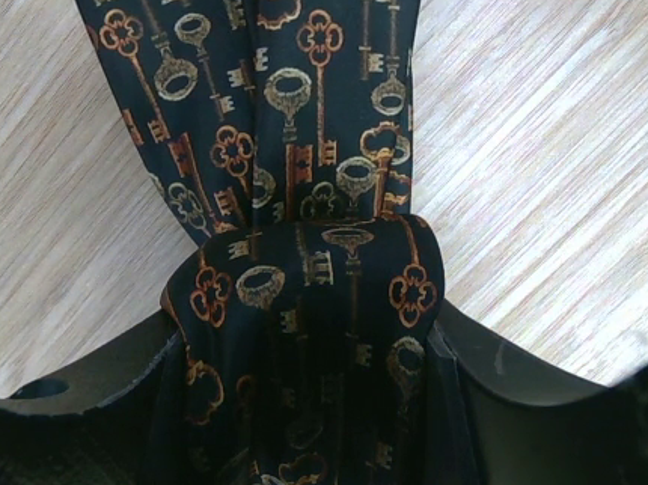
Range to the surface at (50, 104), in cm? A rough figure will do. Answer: 14 centimeters
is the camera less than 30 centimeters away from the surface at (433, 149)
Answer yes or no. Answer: Yes
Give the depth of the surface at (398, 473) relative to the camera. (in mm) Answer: 104 millimeters
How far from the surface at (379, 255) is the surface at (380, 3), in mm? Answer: 57 millimeters
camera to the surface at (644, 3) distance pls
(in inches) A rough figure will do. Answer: 5 inches
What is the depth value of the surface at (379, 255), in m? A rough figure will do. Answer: 0.10 meters
